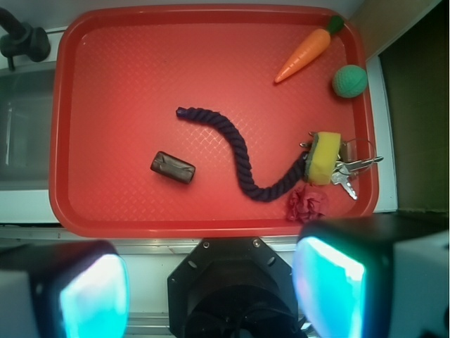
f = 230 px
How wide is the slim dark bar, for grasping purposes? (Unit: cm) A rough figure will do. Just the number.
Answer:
2
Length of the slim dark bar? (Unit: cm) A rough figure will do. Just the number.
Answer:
5
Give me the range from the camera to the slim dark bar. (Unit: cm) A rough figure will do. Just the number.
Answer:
27
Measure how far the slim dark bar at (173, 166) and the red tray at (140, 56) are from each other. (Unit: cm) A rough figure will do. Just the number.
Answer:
16
